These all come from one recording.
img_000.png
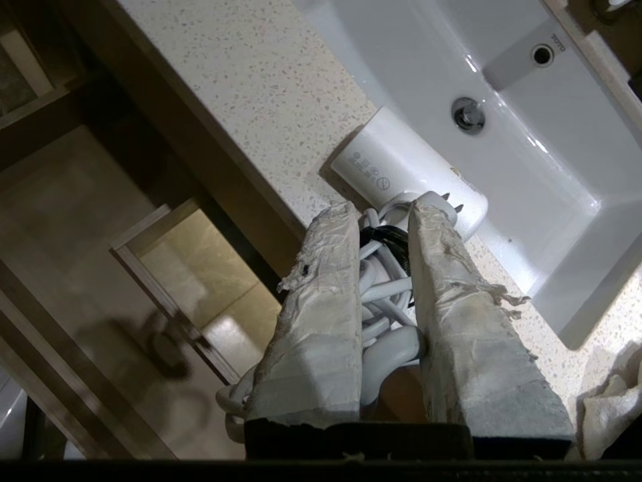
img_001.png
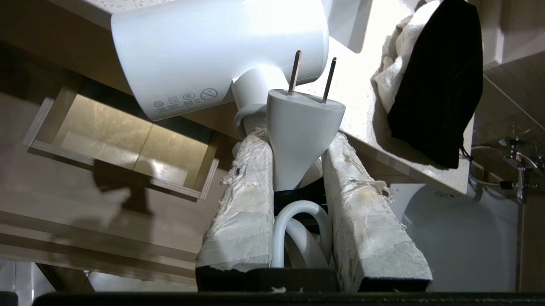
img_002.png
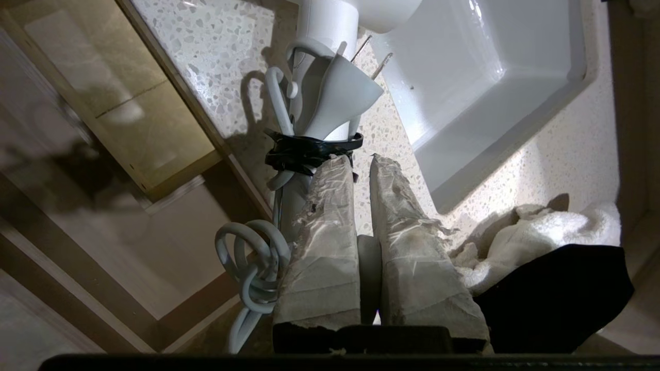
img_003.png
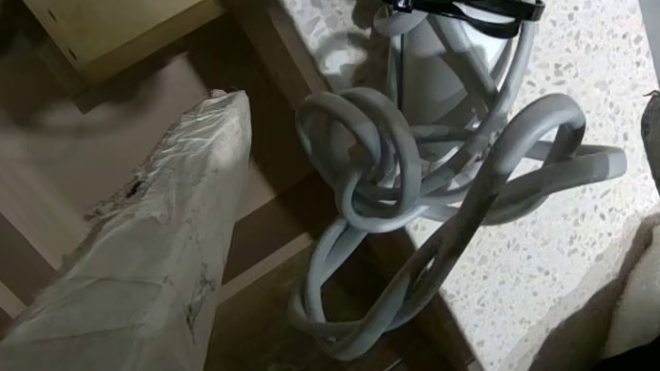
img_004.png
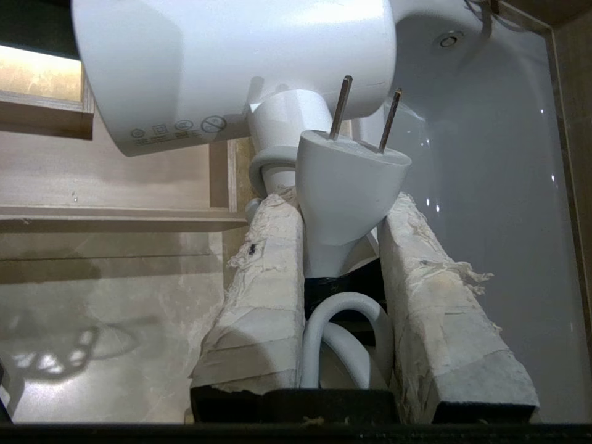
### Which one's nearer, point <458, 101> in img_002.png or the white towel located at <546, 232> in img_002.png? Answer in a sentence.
It's the white towel located at <546, 232> in img_002.png.

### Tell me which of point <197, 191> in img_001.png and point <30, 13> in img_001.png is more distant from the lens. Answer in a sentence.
The farther one is point <197, 191> in img_001.png.

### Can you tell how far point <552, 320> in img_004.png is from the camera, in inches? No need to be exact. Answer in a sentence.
I'd estimate 39 inches.

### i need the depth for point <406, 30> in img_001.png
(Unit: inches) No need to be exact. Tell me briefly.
About 17 inches from the camera.

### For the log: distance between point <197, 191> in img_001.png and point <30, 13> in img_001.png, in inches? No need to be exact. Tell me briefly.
roughly 20 inches

